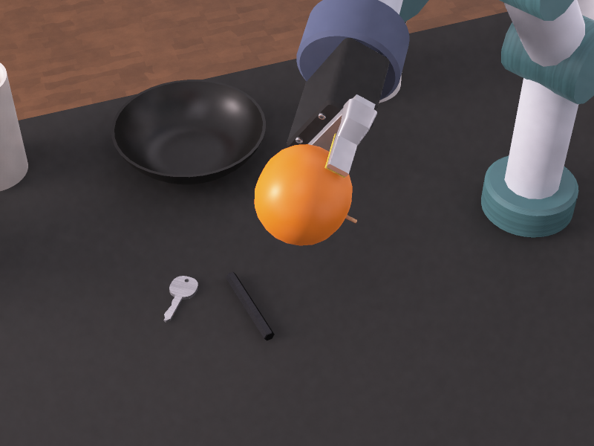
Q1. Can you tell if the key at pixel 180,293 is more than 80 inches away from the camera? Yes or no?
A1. no

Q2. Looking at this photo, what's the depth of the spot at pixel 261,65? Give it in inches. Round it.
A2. 105

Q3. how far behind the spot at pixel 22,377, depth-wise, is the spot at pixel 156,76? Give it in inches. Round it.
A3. 70

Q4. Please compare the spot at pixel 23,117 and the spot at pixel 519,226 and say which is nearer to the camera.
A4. spot at pixel 519,226

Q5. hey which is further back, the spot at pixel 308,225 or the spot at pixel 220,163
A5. spot at pixel 220,163

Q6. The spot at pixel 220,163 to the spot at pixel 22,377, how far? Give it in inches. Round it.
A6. 12

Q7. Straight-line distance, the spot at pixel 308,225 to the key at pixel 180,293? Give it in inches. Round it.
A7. 11

